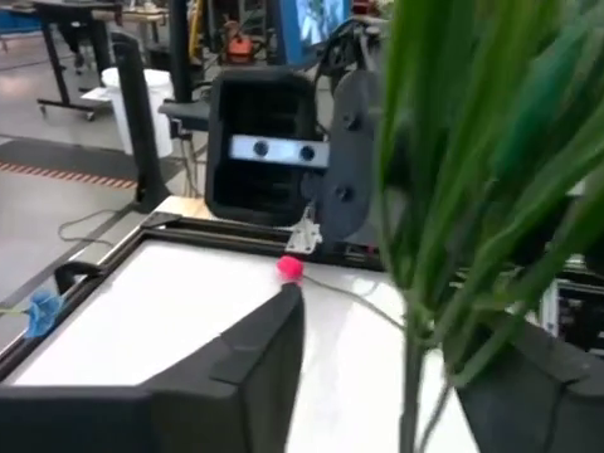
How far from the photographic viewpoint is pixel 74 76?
436.7 cm

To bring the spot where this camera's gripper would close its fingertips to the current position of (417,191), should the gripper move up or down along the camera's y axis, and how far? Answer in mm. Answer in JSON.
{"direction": "up", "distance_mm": 27}

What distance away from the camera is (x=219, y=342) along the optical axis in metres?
0.074

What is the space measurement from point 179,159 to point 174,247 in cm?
268.2

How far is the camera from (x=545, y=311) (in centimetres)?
62.7

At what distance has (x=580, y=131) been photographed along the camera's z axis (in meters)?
0.065

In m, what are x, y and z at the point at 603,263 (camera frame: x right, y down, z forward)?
(0.104, 0.013, 0.131)

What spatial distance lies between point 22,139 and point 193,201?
3.387m

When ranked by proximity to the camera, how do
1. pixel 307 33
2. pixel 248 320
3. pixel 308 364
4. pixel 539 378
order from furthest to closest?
pixel 307 33, pixel 308 364, pixel 248 320, pixel 539 378

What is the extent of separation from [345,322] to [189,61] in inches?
32.75

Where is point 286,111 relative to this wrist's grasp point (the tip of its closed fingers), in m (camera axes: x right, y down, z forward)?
(-0.025, -0.065, 0.053)

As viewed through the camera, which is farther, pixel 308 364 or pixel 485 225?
pixel 308 364

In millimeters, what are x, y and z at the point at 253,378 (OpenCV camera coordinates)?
(-7, 23, 63)

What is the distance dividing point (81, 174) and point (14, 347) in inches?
109.63

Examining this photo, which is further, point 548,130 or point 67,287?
point 67,287

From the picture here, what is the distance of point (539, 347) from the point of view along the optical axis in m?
0.066

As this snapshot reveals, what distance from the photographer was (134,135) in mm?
2497

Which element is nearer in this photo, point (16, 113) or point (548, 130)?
point (548, 130)

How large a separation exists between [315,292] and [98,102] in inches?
160.02

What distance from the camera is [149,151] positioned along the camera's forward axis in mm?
2563

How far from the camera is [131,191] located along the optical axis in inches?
111.70

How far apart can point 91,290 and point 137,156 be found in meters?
2.075

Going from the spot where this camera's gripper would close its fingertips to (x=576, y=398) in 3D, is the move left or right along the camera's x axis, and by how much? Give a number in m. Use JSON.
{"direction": "right", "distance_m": 0.018}

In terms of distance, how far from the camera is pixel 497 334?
7.3 cm

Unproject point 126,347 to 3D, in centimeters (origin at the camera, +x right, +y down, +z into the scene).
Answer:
(-24.4, 17.0, 58.7)

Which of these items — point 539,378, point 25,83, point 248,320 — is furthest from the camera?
point 25,83

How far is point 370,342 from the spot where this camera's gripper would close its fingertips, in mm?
519
